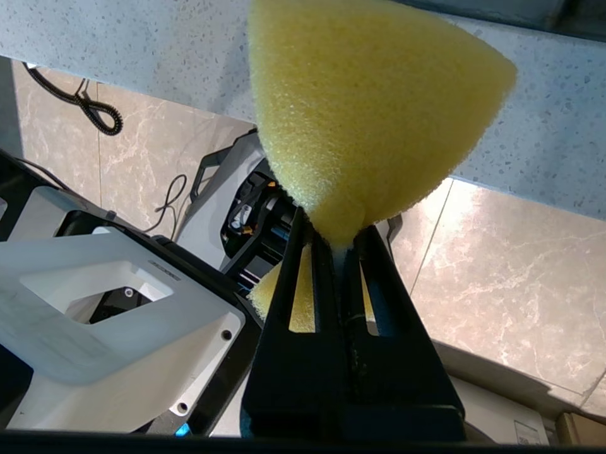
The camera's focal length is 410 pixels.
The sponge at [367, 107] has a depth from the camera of 89 millimeters.
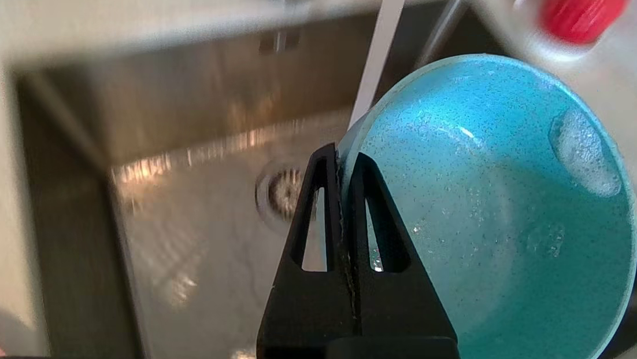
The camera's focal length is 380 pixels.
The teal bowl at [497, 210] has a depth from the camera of 164 millimeters.
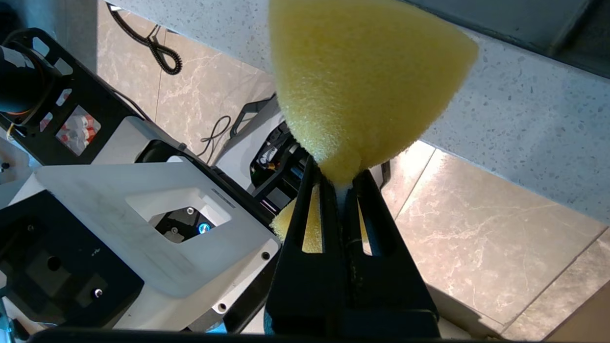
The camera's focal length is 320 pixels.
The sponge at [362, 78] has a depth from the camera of 86 millimeters.
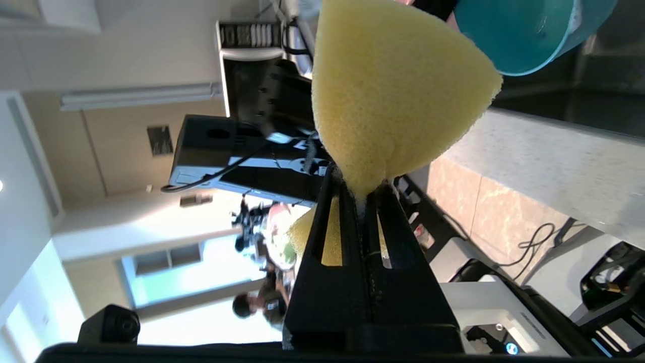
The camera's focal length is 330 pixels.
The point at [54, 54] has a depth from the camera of 1418 millimeters.
